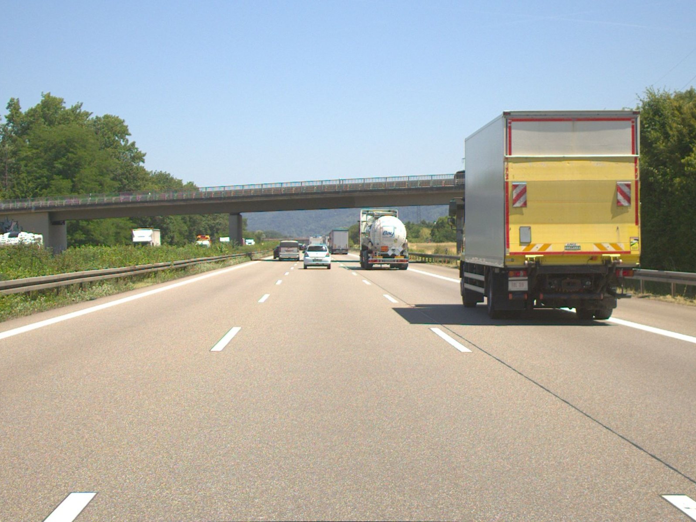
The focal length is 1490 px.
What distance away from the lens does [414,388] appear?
15.5 m

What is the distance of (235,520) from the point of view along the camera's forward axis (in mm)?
8133

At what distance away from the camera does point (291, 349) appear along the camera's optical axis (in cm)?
2084

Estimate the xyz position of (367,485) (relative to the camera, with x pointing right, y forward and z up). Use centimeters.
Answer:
(12, 941, -141)

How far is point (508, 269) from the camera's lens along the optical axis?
30151 mm

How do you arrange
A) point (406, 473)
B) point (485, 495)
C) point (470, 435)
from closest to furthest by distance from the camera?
point (485, 495) → point (406, 473) → point (470, 435)

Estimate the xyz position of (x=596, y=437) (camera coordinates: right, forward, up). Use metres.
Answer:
(1.94, 11.69, -1.37)

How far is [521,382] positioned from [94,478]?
7617 mm

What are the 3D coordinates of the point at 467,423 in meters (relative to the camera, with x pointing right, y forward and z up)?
(1.00, 12.52, -1.36)

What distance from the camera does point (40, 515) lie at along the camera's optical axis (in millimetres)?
8270

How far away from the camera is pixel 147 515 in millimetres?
8285

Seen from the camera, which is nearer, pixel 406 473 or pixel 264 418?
pixel 406 473

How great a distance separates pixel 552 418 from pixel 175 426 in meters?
3.28

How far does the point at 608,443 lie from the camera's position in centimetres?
1138

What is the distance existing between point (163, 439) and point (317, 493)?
2723mm

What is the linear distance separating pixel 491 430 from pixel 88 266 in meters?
30.4

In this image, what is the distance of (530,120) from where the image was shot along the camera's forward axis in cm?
2665

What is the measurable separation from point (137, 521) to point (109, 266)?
37.5 metres

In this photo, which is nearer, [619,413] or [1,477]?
[1,477]

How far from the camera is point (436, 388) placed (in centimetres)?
1552

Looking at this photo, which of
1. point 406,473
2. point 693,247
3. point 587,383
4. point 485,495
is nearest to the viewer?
point 485,495

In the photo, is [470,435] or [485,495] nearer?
[485,495]

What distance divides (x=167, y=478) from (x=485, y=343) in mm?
13133
